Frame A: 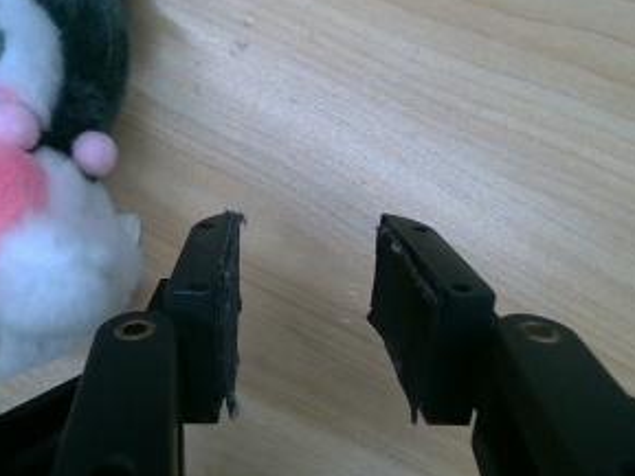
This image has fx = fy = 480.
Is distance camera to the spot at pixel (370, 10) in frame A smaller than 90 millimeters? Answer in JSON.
{"value": false}

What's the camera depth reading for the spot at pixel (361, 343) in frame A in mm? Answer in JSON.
{"value_mm": 136}

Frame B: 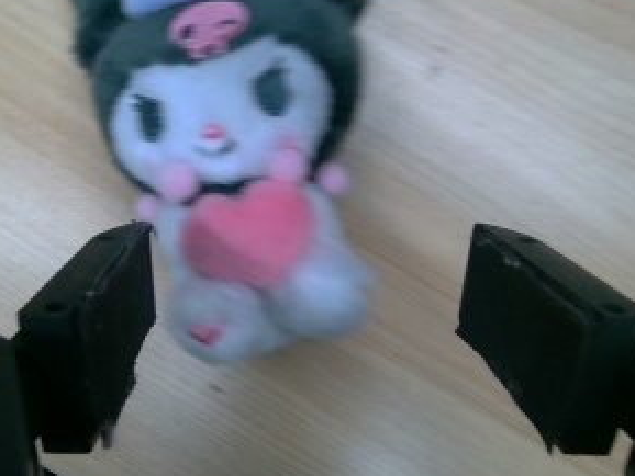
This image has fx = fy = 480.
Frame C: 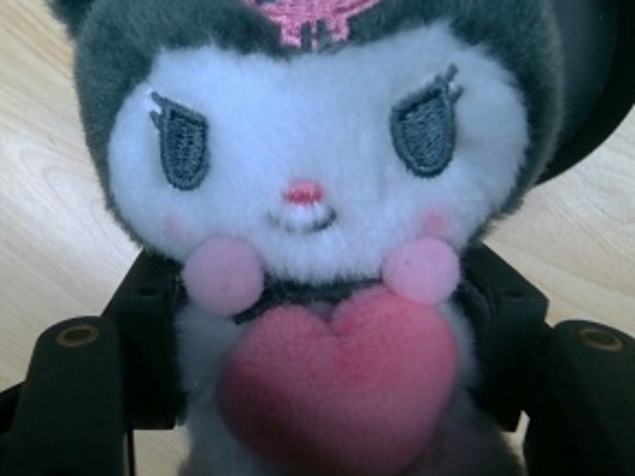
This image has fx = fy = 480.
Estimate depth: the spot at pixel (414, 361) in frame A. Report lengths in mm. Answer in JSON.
{"value_mm": 85}

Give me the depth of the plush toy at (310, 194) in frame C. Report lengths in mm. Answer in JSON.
{"value_mm": 61}

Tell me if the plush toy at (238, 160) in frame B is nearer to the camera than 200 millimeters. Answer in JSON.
{"value": true}

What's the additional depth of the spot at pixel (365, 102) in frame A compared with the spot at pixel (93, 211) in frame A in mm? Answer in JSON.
{"value_mm": 54}

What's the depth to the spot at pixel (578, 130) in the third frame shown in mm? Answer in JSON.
{"value_mm": 233}

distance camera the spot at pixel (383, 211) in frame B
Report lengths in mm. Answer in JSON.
{"value_mm": 161}

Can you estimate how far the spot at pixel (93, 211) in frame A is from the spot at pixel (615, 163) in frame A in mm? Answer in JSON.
{"value_mm": 154}

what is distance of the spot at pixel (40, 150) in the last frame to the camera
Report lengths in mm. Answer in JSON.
{"value_mm": 231}

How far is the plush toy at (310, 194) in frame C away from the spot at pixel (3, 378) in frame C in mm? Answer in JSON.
{"value_mm": 261}

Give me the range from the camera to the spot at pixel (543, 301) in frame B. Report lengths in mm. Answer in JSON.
{"value_mm": 80}

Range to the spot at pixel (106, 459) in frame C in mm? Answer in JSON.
{"value_mm": 46}

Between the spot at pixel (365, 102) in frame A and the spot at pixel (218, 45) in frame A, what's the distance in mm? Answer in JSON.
{"value_mm": 47}

